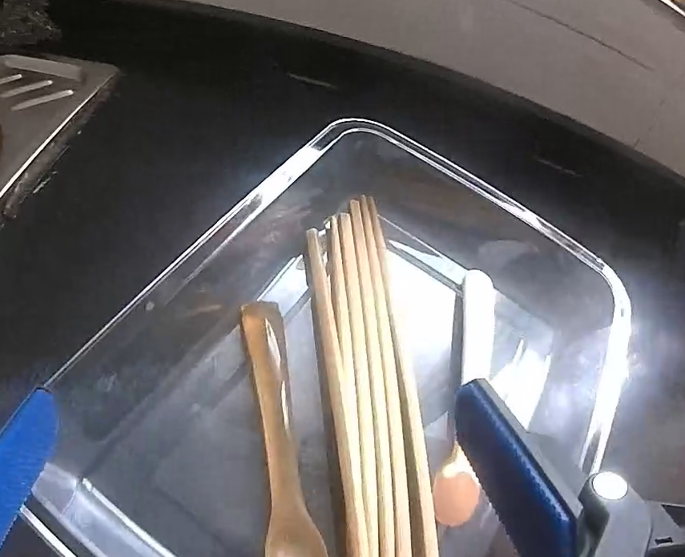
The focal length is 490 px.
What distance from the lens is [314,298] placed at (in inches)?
10.15

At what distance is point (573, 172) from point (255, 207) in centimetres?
29.9

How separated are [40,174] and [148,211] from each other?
0.08m

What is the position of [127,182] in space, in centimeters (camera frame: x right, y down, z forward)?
(-12.9, -5.8, 27.5)

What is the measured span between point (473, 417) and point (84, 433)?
0.539ft

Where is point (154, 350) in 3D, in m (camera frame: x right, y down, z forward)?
(-0.084, 0.033, 0.209)

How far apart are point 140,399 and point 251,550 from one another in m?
0.08

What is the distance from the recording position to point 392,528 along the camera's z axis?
19.0cm

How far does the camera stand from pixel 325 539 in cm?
19.1

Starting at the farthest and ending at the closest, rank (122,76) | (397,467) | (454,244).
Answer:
(122,76), (454,244), (397,467)

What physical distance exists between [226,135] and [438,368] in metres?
0.20

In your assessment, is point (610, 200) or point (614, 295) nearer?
point (614, 295)

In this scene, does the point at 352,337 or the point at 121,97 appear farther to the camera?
the point at 121,97

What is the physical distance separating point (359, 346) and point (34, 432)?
164 mm

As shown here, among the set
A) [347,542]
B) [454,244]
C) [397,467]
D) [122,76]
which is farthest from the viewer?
[122,76]

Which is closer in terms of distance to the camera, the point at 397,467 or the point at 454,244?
the point at 397,467

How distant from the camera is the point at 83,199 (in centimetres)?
26.0

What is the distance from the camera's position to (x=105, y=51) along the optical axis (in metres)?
0.35

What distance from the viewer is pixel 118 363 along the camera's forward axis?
0.632ft

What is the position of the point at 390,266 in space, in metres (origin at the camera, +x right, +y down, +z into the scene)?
(0.028, -0.007, 0.284)

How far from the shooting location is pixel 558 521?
0.07 metres

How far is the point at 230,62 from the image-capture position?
0.37 metres

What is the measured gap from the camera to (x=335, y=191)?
0.29 m
